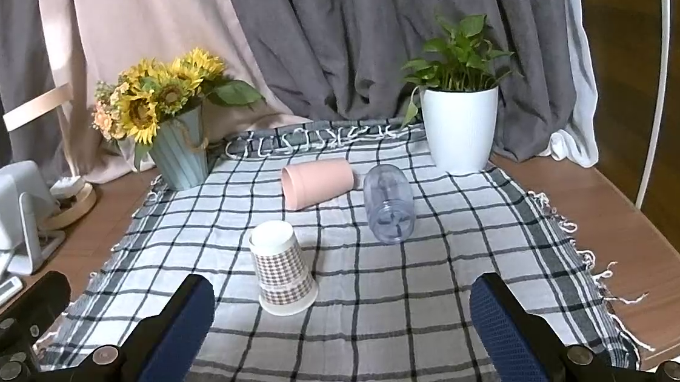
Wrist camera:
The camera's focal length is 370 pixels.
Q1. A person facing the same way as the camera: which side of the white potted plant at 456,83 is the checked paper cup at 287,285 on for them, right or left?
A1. left

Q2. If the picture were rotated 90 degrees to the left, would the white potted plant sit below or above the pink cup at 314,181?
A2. above

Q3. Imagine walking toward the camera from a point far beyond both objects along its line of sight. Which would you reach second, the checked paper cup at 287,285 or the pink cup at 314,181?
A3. the checked paper cup

